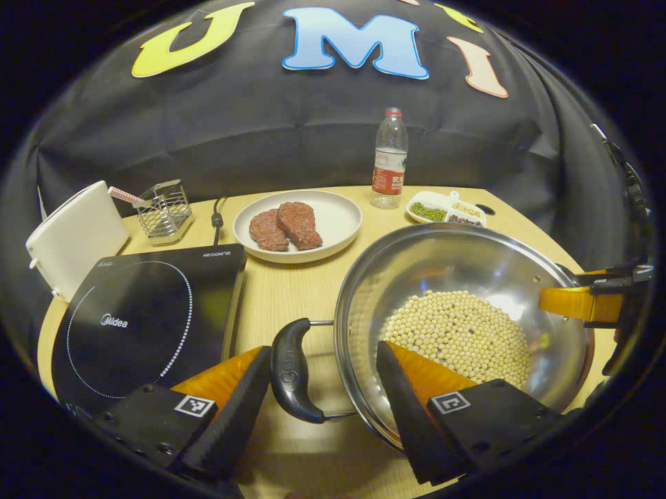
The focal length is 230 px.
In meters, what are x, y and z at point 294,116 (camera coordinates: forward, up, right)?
(0.405, 0.335, -0.080)

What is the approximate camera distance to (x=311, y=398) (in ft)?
0.518

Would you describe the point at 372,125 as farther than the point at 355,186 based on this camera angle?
No

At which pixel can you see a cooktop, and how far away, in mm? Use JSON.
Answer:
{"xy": [146, 322], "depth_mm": 147}

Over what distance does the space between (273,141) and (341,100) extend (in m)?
0.190

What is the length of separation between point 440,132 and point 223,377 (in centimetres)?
65.0

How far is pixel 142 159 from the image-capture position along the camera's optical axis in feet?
1.182

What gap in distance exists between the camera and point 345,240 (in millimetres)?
296

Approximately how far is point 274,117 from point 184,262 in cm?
39.5

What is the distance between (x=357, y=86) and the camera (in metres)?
0.373

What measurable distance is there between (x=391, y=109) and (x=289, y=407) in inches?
18.59

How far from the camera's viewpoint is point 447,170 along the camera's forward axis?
523 mm

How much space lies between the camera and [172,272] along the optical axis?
207mm

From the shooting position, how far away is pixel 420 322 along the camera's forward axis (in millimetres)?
205

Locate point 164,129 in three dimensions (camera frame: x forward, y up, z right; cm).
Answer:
(33.6, 32.9, -39.2)

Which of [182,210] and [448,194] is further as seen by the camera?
[448,194]

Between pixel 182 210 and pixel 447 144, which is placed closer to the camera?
pixel 182 210

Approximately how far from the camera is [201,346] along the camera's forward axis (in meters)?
0.138
